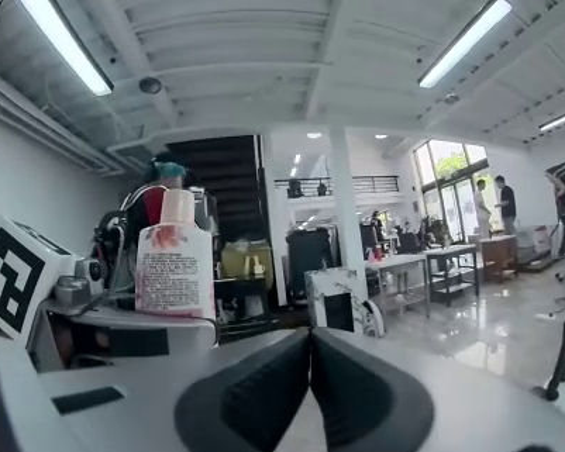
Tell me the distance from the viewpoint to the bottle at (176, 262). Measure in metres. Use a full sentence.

The bottle at (176, 262) lies at roughly 0.163 m from the camera.

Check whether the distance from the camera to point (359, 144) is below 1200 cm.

Yes.

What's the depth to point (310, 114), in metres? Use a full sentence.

The distance from the camera to point (310, 114) is 2.564 m.

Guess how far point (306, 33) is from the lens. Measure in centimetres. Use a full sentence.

The distance between the lens and point (306, 33) is 152.8 cm.

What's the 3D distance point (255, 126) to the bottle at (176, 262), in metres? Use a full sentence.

In the real scene, point (255, 126) and the bottle at (176, 262) are separated by 2.821 m, point to point.

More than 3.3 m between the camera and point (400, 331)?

No.

